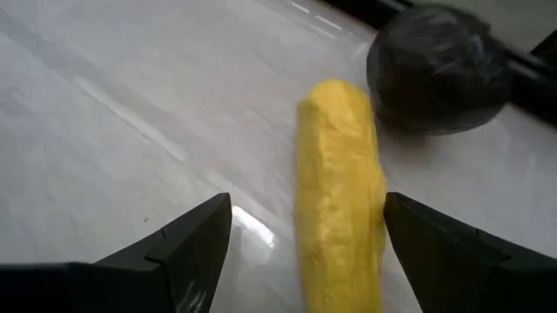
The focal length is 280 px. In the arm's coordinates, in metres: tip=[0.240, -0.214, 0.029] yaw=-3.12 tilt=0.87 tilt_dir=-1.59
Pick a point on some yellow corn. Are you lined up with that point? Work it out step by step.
Yellow corn: pixel (338, 188)
Going straight down, the gripper lands at: (308, 206)
Gap right in the image ≈ 0.012 m
Gap up in the image ≈ 0.006 m
Image right, in the arm's axes = (cos(yaw), sin(yaw)) = (cos(-3.12), sin(-3.12)) = (-1.000, -0.022)
Image up, in the arm's axes = (-sin(yaw), cos(yaw)) = (0.022, -1.000)
Move = gap right × image right + gap up × image up = 0.012 × (-1.000, -0.022) + 0.006 × (0.022, -1.000) = (-0.012, -0.006) m
Target = tip + move = (0.240, -0.214) + (-0.012, -0.006) = (0.228, -0.220) m
Length of the move = √((-0.012)² + (-0.006)²) = 0.013 m
Lined up (within 0.02 m)? 0.013 < 0.02, so yes
